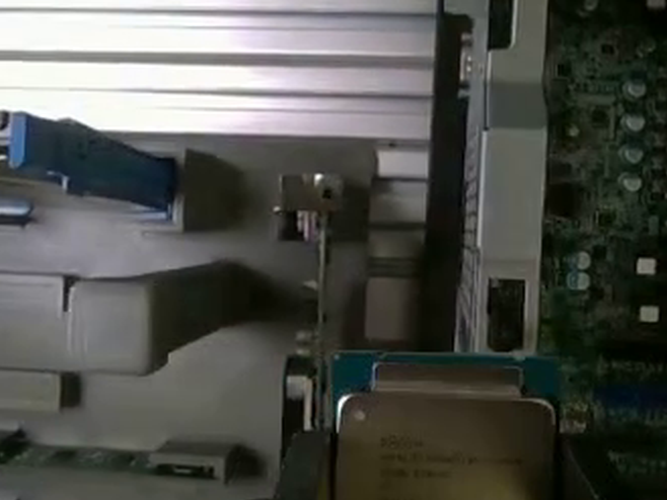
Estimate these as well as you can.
<question>how far is it the surface at (645, 33) to the cpu at (445, 484)
Use centimeters.</question>
<answer>Approx. 27.9 cm</answer>
<question>which one is more distant the surface at (645, 94) or the cpu at (445, 484)</question>
<answer>The surface at (645, 94)</answer>
<question>Find which of the surface at (611, 223) and the surface at (341, 492) lies farther from the camera.</question>
<answer>The surface at (611, 223)</answer>
